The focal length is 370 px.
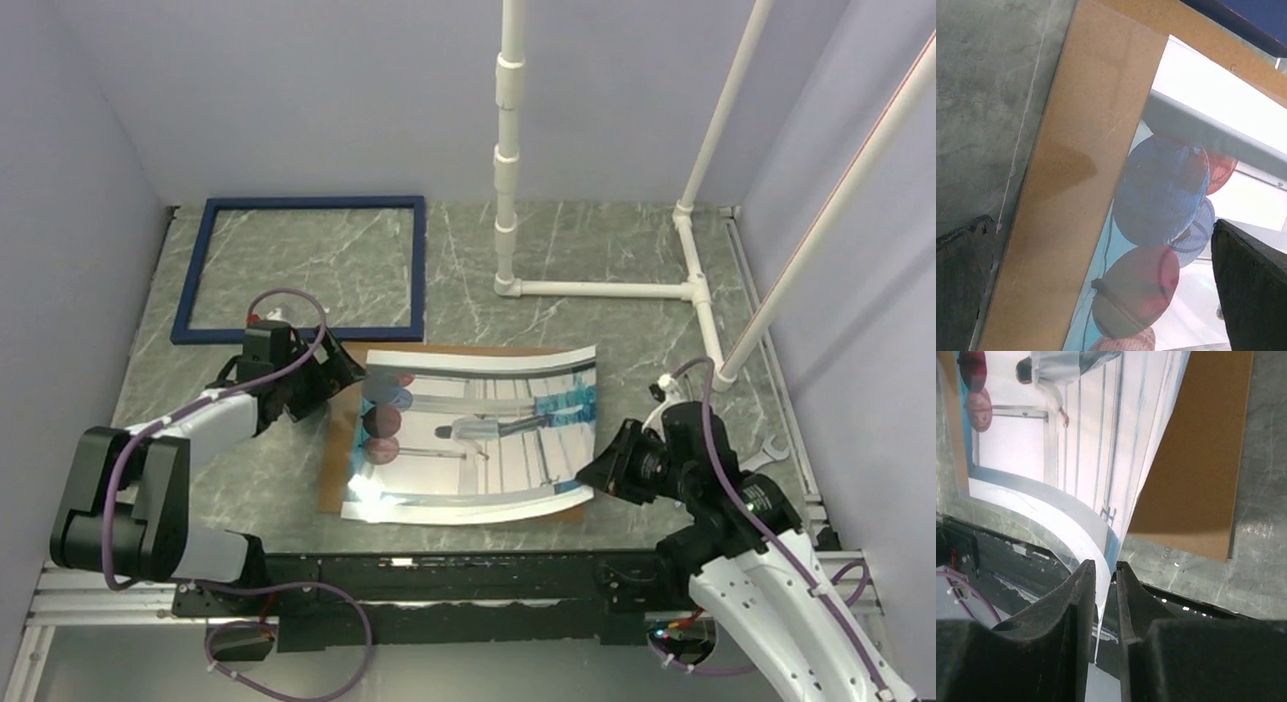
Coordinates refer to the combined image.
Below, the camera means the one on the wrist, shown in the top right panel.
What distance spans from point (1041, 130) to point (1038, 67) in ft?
0.08

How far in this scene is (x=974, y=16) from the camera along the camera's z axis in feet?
0.42

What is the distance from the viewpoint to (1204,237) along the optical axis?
234mm

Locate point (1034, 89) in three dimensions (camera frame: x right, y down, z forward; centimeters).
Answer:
(-3.1, -3.4, 14.7)

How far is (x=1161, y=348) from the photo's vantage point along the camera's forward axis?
0.24 metres

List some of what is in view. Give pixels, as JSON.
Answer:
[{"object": "clear sheet", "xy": [1038, 102]}]

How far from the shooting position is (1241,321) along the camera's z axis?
11.0 cm

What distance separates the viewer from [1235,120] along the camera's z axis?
218 millimetres

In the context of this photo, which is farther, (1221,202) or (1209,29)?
(1221,202)

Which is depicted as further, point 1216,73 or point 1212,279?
point 1212,279

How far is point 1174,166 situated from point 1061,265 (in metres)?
0.08

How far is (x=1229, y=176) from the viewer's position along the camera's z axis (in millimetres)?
229

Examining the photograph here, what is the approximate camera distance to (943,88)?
12.9 centimetres

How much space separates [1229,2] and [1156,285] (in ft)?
0.52

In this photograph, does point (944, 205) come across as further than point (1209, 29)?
No

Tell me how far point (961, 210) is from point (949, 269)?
39mm

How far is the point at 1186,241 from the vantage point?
225 mm

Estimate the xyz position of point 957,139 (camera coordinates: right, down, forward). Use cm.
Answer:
(-5.7, -1.3, 13.6)
